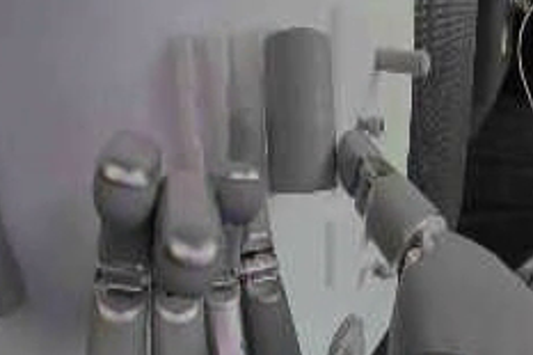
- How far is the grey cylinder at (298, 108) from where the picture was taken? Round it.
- Somewhere near 14 cm.
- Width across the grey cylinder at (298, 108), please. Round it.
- That'd be about 3 cm.
